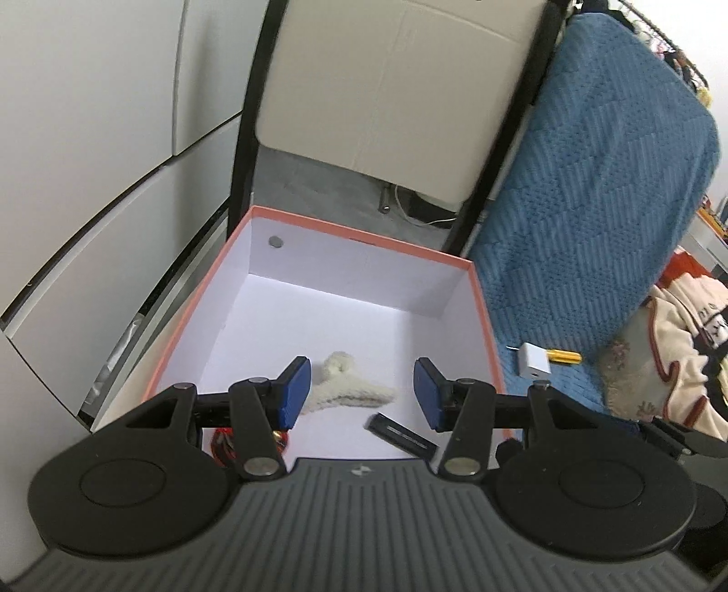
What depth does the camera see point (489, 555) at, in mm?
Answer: Roughly 37 mm from the viewpoint.
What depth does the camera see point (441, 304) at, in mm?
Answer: Roughly 512 mm from the viewpoint.
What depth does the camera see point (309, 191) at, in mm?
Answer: Roughly 1548 mm from the viewpoint.
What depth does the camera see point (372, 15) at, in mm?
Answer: Roughly 316 mm from the viewpoint.
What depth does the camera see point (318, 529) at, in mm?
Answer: Roughly 45 mm from the viewpoint.
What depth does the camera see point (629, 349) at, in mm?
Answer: Roughly 493 mm from the viewpoint.
